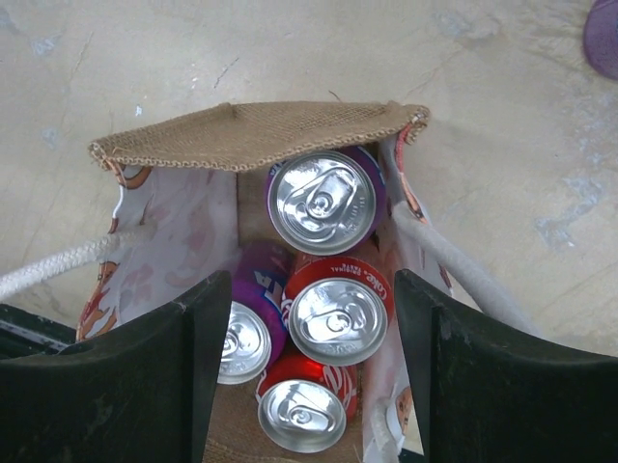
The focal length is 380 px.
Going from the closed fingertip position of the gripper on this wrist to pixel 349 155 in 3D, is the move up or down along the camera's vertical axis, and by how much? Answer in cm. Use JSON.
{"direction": "up", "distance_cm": 5.4}

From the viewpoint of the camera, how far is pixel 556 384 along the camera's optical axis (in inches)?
1.97

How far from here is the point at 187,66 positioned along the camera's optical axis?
0.288 meters

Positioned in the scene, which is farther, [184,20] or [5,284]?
[184,20]

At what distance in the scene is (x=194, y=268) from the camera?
0.287 meters

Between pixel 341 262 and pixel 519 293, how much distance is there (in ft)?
0.621

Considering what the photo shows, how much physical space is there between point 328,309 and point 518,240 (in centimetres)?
18.4

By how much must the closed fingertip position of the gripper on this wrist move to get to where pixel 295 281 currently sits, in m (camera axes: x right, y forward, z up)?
(-0.010, 0.061, -0.009)

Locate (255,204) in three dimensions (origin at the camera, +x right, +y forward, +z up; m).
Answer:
(-0.049, 0.313, 0.027)

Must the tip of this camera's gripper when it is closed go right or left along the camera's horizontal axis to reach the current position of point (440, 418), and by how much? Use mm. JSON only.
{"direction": "right", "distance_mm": 33}

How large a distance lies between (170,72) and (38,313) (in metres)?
0.275

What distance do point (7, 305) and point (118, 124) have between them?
22.7 cm

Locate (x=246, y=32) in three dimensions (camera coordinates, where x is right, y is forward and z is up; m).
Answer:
(-0.051, 0.277, 0.150)

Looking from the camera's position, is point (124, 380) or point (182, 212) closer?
point (124, 380)

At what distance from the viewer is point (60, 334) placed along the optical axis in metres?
0.378

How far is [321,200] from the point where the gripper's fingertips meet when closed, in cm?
5.0

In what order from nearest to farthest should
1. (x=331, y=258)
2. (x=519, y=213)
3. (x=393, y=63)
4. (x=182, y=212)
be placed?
(x=331, y=258) < (x=182, y=212) < (x=393, y=63) < (x=519, y=213)

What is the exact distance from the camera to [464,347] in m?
0.081

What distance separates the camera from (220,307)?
0.429 ft

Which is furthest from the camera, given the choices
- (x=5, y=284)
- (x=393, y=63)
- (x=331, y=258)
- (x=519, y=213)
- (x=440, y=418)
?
(x=519, y=213)

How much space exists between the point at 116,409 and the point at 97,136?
1.018 feet

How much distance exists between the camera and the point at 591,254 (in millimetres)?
295

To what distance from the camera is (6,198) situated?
339mm

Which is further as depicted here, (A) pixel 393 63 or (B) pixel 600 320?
(B) pixel 600 320

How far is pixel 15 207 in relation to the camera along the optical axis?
34.1cm

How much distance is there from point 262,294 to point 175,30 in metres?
0.211

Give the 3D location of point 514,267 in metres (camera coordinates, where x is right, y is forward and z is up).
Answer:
(0.161, 0.306, -0.025)
